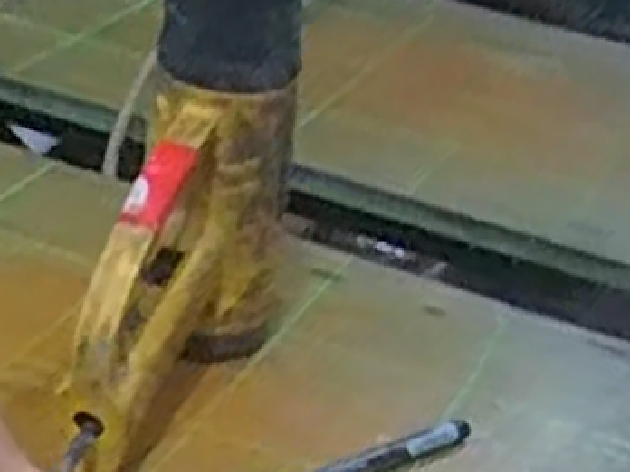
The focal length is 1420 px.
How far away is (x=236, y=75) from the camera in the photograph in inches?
26.17

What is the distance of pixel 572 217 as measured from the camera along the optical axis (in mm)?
1323

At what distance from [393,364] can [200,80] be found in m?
0.188

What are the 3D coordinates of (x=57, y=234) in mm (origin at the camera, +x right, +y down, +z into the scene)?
(-151, -1, 834)

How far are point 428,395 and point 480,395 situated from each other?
0.088 feet

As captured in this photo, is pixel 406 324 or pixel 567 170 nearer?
pixel 406 324

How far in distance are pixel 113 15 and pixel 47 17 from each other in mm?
57

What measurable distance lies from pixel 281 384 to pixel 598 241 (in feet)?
2.137

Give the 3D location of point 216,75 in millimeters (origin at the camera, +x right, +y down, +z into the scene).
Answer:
(-46, -75, 668)

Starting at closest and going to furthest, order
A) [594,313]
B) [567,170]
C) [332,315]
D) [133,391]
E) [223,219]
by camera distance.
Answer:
[133,391] < [223,219] < [332,315] < [594,313] < [567,170]

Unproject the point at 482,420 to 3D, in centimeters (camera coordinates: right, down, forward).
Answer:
(8.5, 9.3, 71.4)

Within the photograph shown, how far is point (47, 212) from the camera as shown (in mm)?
850

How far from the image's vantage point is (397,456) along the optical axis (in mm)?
668

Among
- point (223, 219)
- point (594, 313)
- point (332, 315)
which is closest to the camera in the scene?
point (223, 219)

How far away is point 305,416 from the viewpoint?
691 mm

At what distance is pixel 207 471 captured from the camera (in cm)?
64.0

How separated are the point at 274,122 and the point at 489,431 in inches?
7.38

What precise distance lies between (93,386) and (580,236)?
801 millimetres

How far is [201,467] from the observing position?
0.641 metres

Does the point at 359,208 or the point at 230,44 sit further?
the point at 359,208

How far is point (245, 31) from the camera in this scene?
656mm

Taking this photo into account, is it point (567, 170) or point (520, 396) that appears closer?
point (520, 396)

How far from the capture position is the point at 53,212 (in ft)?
2.786
